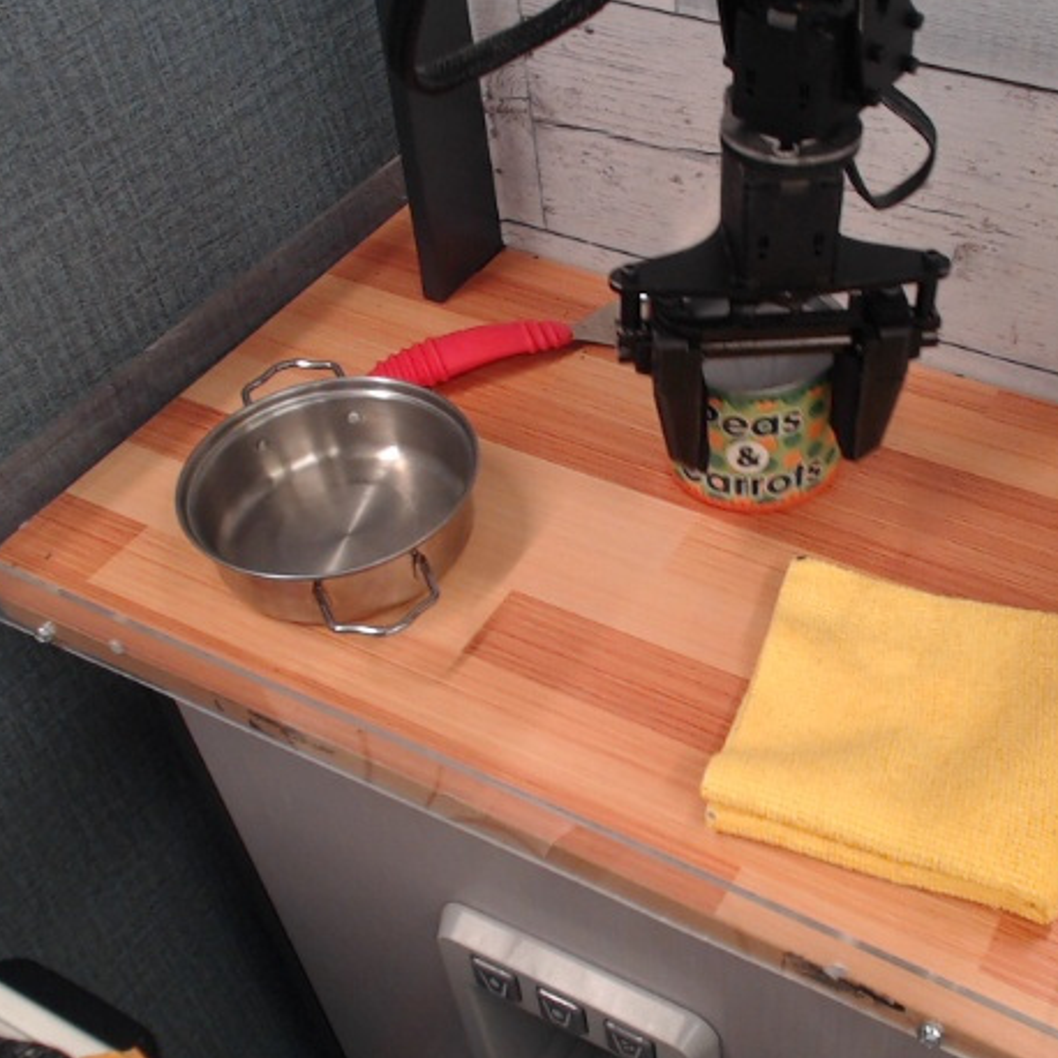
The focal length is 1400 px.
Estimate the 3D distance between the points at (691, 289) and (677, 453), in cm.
5.7
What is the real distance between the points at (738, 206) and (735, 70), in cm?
4.0
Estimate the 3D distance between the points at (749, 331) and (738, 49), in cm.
8.6
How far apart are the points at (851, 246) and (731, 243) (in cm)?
3.8
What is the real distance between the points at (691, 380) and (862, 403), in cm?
5.6
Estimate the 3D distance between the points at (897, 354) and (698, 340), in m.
0.06
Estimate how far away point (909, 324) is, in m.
0.43
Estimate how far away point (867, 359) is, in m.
0.43
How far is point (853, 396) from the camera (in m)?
0.45
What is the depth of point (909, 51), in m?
0.39
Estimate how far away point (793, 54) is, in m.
0.37
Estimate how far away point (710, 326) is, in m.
0.43
